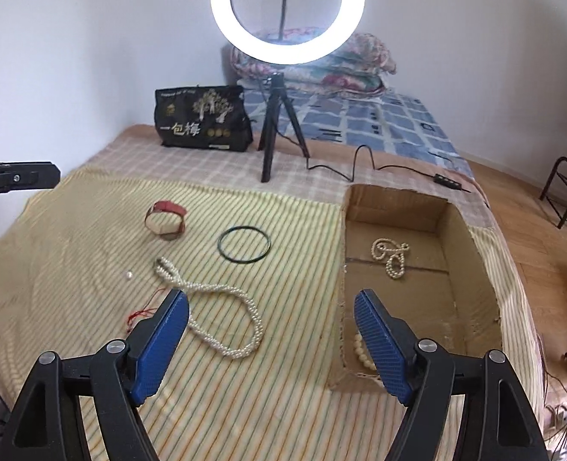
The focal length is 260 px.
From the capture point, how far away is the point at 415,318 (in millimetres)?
260

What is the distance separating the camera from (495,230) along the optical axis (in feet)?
1.23

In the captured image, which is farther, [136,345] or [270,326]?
[270,326]

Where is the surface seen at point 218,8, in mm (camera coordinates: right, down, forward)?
(-107, -379, 323)

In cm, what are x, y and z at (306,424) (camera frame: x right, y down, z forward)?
(2.2, 16.9, 18.5)

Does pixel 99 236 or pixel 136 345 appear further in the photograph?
pixel 99 236

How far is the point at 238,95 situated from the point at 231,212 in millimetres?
267

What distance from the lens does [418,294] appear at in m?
0.28

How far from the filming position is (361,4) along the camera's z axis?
0.27 m

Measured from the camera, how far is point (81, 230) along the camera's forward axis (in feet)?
1.14

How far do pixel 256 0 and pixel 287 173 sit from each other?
4.529 feet

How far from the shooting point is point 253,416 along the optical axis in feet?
0.62

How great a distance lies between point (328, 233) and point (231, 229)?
0.14 m

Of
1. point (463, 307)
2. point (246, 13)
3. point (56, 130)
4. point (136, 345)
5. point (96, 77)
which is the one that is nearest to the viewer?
point (136, 345)

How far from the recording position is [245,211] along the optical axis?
1.302 ft

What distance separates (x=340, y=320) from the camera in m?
0.20

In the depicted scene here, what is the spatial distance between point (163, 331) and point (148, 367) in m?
0.02

